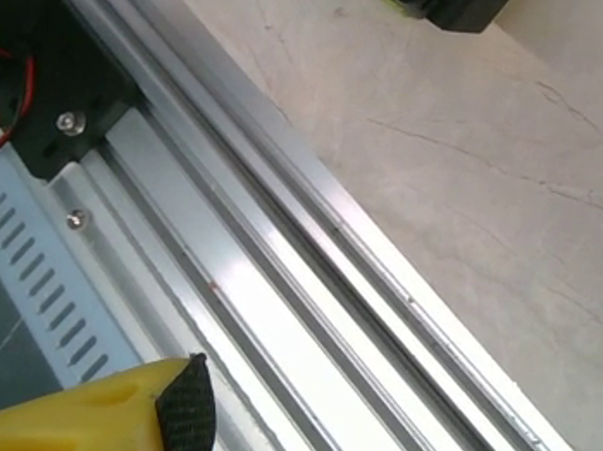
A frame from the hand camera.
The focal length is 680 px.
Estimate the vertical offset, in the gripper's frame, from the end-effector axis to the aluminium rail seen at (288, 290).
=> It's 4.7 in down in the gripper's frame.
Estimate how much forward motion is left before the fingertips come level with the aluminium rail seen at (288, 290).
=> 6.6 in or so.
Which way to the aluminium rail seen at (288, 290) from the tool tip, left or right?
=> Confirmed: left.
